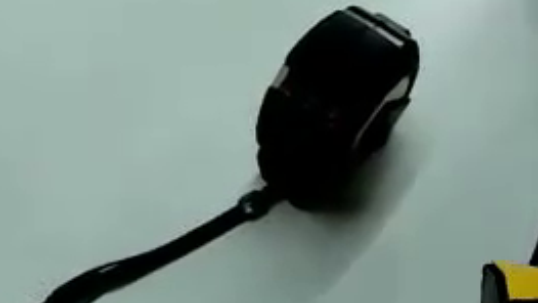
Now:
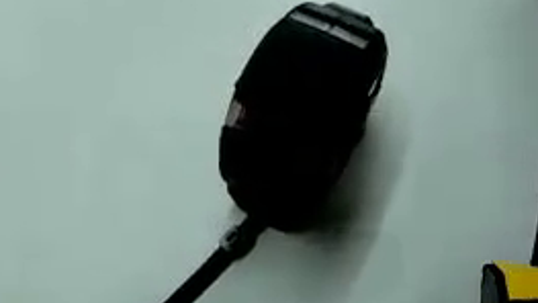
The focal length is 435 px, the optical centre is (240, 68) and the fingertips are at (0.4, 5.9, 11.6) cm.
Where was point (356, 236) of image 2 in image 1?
[364, 226]
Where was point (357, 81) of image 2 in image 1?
[390, 75]
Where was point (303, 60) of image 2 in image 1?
[347, 47]
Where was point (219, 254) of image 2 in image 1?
[233, 213]
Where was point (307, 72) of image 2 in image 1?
[349, 57]
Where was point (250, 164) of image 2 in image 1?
[281, 133]
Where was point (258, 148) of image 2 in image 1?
[291, 119]
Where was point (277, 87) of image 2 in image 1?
[320, 64]
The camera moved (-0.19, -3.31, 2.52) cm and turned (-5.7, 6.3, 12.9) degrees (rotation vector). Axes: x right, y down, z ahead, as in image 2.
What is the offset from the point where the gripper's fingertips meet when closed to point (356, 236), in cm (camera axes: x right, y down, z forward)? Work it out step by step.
In image 1: (364, 226)
Lens distortion: noticeable, but triangulation still works here
Corrected for the turn = (364, 226) rotated by (5.7, -6.3, -12.9) degrees = (337, 151)
Disparity in y = 151 - 236 = -85 px
Pixels from centre = 151 - 68 = 83 px
Depth = (focal length * move down - pixels from centre * move ahead) / disparity = (435 * (-3.31) - 83 * 2.52) / (-85) = (-1439.85 - 209.16) / (-85) = -1649.01 / (-85) = 19.4 cm
Right of the camera: about 5.6 cm
Down from the camera: about 8.1 cm
From the fingertips = (right, down, depth) - fingertips = (5.6, 8.1, 19.4) - (0.4, 5.9, 11.6) = (5.2, 2.2, 7.8) cm
Is that point where the fingertips would close? no
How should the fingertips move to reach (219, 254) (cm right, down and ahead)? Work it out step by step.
In image 1: (233, 213)
Lens distortion: too large to triangulate
Depth: about 18.1 cm
Right of the camera: about -0.9 cm
Down from the camera: about 8.3 cm
From the fingertips = (right, down, depth) - fingertips = (-0.9, 8.3, 18.1) - (0.4, 5.9, 11.6) = (-1.3, 2.4, 6.5) cm
Is that point where the fingertips would close? no
